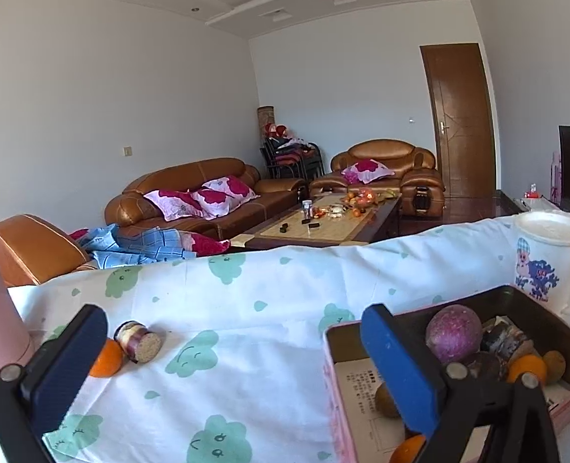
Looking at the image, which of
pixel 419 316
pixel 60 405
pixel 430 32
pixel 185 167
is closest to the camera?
pixel 60 405

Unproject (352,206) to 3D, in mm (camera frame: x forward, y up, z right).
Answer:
(2024, 167, 457)

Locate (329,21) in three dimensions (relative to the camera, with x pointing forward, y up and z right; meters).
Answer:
(3.707, 3.041, 0.789)

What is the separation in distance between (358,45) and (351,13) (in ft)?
1.77

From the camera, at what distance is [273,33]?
13.388ft

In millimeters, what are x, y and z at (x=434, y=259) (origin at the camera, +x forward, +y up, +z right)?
(323, -34, 175)

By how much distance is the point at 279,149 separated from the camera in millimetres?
4111

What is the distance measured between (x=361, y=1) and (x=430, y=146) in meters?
2.17

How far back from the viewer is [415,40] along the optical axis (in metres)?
3.34

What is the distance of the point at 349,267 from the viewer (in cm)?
33.1

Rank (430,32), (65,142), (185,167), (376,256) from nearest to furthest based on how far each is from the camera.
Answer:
(376,256)
(65,142)
(185,167)
(430,32)

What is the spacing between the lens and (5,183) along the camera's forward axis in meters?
1.52

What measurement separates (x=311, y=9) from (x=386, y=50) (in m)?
1.18

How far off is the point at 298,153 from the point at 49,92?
3.05 metres

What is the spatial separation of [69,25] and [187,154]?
1952 millimetres

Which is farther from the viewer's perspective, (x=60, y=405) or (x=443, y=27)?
(x=443, y=27)

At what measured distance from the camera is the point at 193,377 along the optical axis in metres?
0.24

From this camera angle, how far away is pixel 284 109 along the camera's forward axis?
14.498ft

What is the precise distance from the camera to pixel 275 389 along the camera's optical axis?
227 millimetres

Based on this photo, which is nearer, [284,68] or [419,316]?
[419,316]

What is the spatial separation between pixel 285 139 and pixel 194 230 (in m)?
2.54

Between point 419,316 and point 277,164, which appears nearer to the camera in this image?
point 419,316

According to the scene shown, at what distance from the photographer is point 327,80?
4.02 meters
